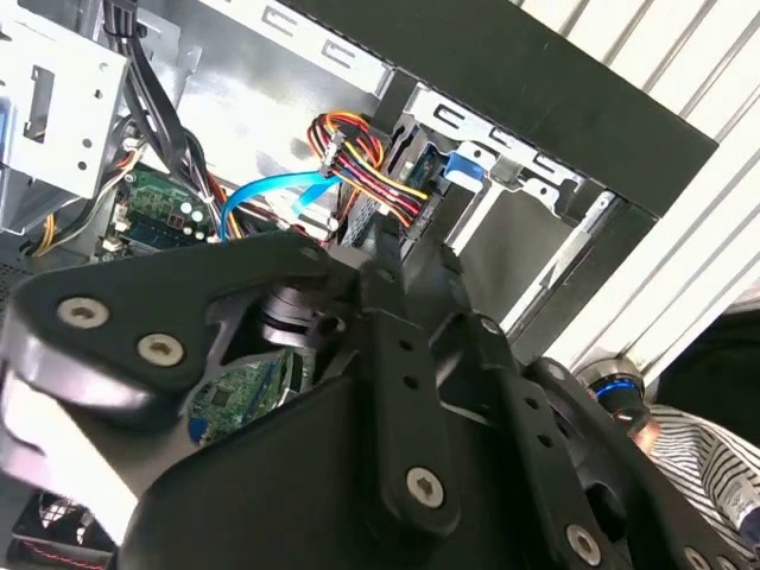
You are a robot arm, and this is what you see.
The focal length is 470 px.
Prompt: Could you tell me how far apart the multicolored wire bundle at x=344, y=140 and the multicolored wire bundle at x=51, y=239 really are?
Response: That's roughly 0.27 m.

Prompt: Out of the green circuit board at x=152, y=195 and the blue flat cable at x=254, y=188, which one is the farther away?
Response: The green circuit board, by depth.

